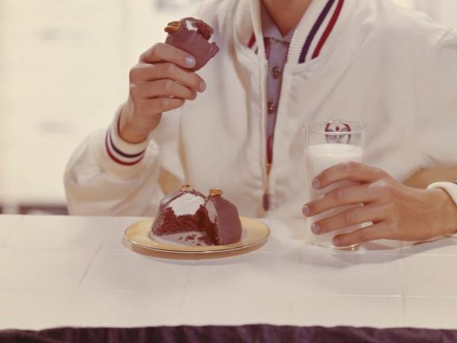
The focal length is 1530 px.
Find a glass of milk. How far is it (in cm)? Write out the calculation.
Position in the image: (325, 157)
Endpoints: (321, 244), (337, 120)
Span in the image = sqrt((337 - 321)**2 + (244 - 120)**2) = 125 px
True span ~ 13.4 cm
Depth = focal length * true span / span in the image = 1530 * 13.4 / 125 = 164.0 cm
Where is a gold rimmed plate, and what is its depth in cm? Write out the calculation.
Position in the image: (157, 243)
Endpoints: (127, 238), (268, 237)
Span in the image = sqrt((268 - 127)**2 + (238 - 237)**2) = 141 px
True span ~ 14.9 cm
Depth = focal length * true span / span in the image = 1530 * 14.9 / 141 = 161.7 cm
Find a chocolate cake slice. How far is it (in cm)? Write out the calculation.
Position in the image: (198, 215)
Endpoints: (158, 210), (241, 222)
Span in the image = sqrt((241 - 158)**2 + (222 - 210)**2) = 84 px
True span ~ 8.8 cm
Depth = focal length * true span / span in the image = 1530 * 8.8 / 84 = 160.3 cm
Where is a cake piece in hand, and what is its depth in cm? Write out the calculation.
Position in the image: (192, 40)
Endpoints: (172, 21), (213, 57)
Span in the image = sqrt((213 - 172)**2 + (57 - 21)**2) = 55 px
True span ~ 6.0 cm
Depth = focal length * true span / span in the image = 1530 * 6.0 / 55 = 166.9 cm
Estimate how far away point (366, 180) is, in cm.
161.2
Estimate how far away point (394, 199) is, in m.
1.62
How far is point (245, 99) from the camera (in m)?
1.92
